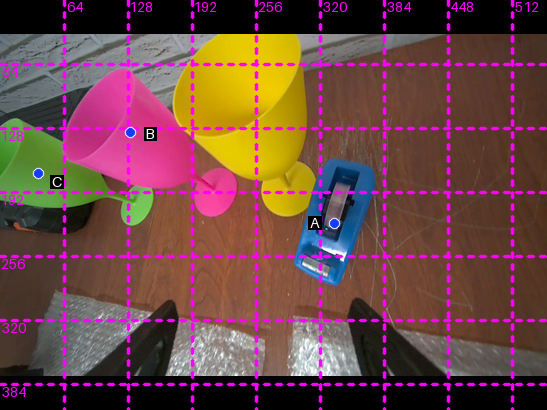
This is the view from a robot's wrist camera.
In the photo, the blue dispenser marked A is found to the right of the gripper.
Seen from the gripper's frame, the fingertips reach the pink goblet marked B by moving 4.0 inches to the left, 2.7 inches up and 3.4 inches forward.
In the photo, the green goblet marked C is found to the left of the gripper.
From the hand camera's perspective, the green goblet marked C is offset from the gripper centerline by 0.9 inches up.
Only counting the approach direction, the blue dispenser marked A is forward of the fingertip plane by 3.6 inches.
